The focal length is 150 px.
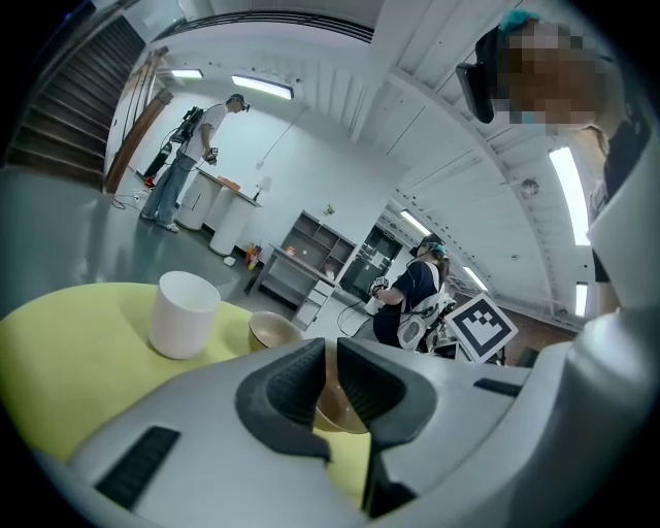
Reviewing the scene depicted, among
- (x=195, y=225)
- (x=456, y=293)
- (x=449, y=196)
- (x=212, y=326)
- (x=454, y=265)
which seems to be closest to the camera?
(x=212, y=326)

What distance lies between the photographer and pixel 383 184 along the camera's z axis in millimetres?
2127

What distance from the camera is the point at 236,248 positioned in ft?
6.54

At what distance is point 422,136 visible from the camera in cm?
143.9

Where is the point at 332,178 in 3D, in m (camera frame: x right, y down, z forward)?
(0.040, -1.213, 2.045)

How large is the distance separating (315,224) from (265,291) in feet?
3.90

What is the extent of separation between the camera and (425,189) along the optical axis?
227.8cm

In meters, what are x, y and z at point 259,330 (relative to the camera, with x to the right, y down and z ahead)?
(-0.144, 0.135, 0.289)

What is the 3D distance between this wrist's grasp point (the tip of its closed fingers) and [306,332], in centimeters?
191.3

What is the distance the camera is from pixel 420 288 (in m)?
0.83

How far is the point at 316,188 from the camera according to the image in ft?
6.67

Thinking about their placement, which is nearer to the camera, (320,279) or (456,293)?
(320,279)

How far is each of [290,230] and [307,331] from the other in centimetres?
131.6

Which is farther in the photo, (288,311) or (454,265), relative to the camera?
(454,265)

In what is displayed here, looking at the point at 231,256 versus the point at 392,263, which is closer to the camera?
the point at 231,256

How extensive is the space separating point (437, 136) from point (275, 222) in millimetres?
2314

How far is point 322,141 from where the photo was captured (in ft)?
6.50

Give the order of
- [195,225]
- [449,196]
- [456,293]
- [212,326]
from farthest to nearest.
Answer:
[456,293]
[449,196]
[195,225]
[212,326]

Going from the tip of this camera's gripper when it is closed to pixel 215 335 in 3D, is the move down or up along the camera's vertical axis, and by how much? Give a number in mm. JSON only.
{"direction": "down", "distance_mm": 71}

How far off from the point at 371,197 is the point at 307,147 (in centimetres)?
120.0

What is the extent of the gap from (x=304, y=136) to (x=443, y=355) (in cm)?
276.6

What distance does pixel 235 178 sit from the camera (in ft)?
6.24

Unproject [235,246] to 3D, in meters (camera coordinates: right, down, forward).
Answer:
(-1.316, -0.245, 1.986)

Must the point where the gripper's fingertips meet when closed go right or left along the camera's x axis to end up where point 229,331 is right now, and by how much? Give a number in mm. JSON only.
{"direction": "left", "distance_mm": 200}

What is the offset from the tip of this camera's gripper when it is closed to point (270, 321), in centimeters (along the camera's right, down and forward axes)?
(-13.7, 7.1, 20.9)

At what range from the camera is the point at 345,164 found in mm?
2045

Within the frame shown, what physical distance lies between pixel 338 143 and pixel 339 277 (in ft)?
6.59
